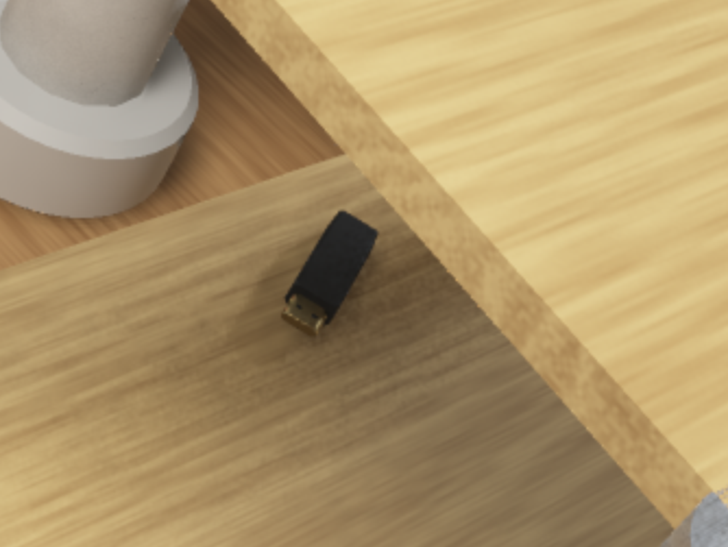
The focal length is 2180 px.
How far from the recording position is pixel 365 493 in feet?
1.366

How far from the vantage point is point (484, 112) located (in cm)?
23.6

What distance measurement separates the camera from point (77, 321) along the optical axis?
1.357ft

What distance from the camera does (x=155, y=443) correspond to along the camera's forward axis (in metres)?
0.402

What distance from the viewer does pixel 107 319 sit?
41.8 centimetres

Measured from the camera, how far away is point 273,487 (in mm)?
407

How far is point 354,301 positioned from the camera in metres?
0.451
